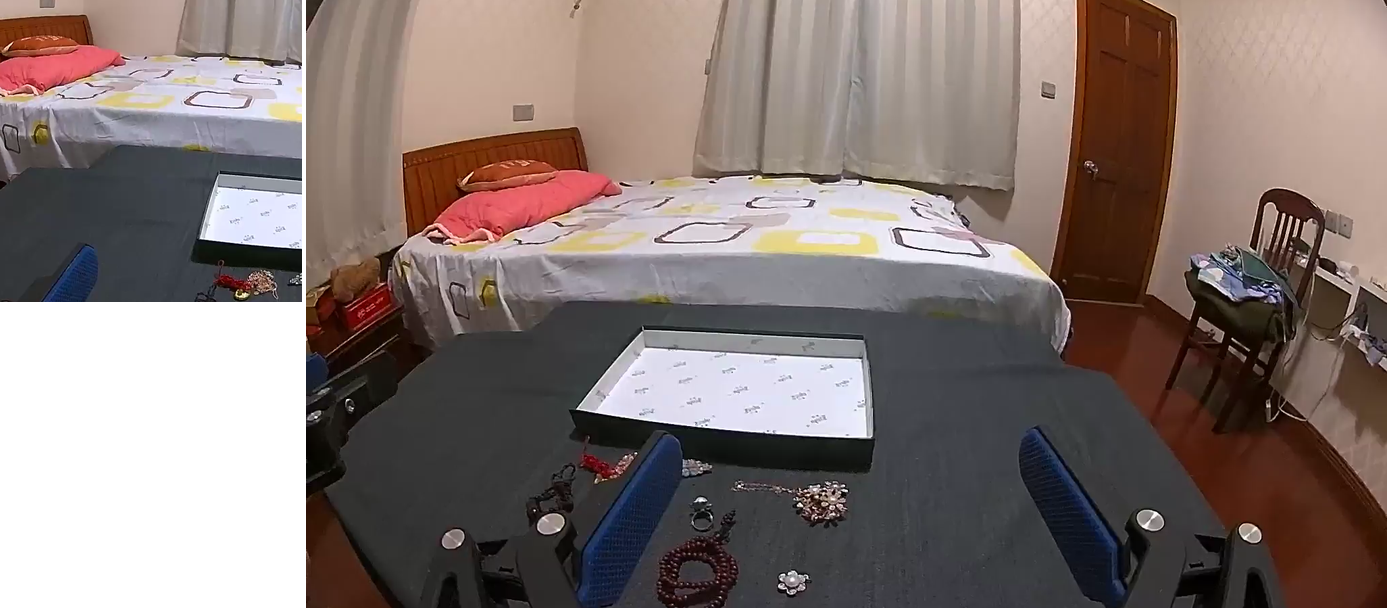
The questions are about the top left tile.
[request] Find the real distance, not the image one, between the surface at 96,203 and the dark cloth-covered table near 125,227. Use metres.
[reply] 0.098 metres
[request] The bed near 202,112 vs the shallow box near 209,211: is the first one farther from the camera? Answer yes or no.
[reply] yes
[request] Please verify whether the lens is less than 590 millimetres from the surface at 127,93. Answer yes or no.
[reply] no
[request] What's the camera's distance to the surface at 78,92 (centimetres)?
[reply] 116.4 centimetres
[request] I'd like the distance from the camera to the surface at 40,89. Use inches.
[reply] 48.6 inches
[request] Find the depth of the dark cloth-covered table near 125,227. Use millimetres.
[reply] 475 millimetres
